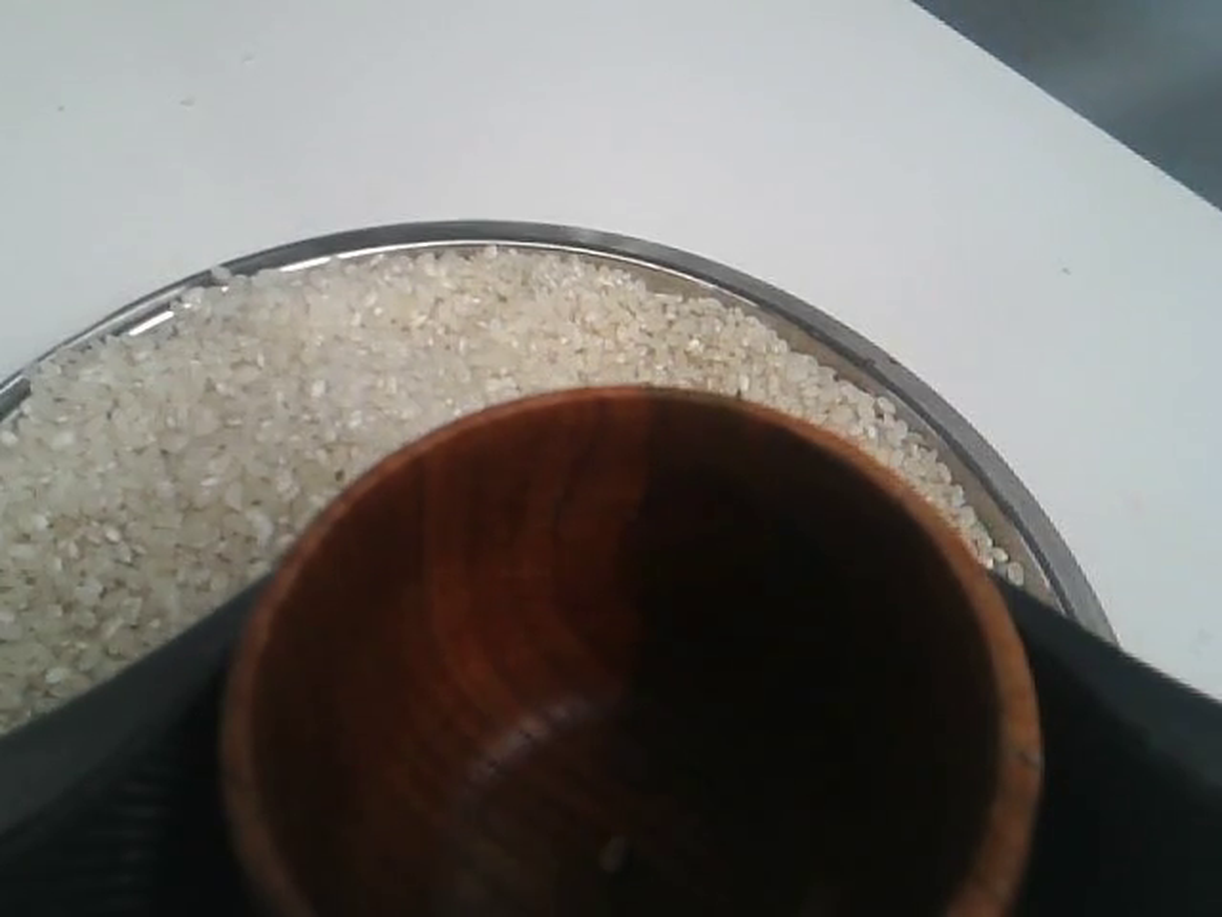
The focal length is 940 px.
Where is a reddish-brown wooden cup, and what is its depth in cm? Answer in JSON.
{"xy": [621, 650], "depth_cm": 13.7}
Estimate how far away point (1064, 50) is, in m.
0.535
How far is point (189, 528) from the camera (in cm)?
17.5
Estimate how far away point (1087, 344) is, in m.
0.278
